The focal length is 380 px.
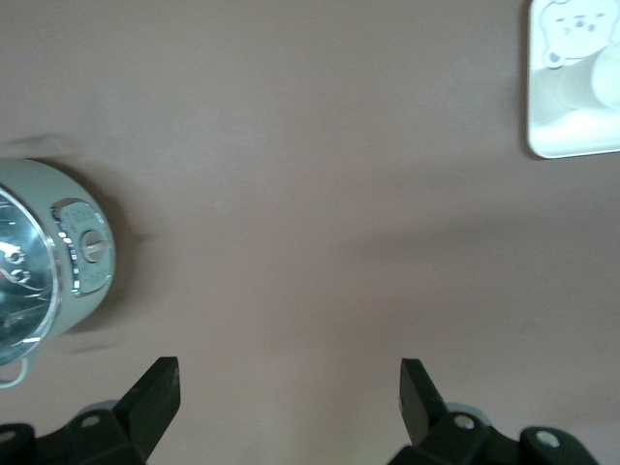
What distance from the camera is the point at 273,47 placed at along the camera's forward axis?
0.494 metres

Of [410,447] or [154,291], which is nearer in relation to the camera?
[410,447]

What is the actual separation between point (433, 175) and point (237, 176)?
0.276 metres

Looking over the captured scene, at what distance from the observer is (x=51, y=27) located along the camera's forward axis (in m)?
0.488

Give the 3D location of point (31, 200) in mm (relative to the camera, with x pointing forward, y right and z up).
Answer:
(409, -310, 40)

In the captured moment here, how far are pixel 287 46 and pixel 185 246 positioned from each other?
1.023 ft

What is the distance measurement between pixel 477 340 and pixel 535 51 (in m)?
0.417

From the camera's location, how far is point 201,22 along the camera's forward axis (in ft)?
1.600

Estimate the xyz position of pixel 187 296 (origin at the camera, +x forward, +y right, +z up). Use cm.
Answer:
(56.4, -18.9, -9.1)

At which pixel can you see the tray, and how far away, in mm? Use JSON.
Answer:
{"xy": [567, 131], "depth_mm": 514}

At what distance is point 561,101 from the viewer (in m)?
0.506

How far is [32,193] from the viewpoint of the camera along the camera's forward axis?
41.7 cm

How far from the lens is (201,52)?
495 mm

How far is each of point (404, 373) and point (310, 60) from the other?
457mm

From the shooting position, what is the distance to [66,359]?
58.5 cm

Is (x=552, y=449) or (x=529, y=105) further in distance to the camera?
(x=529, y=105)

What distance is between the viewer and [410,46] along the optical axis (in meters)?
0.494

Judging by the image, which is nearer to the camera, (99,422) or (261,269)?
(99,422)
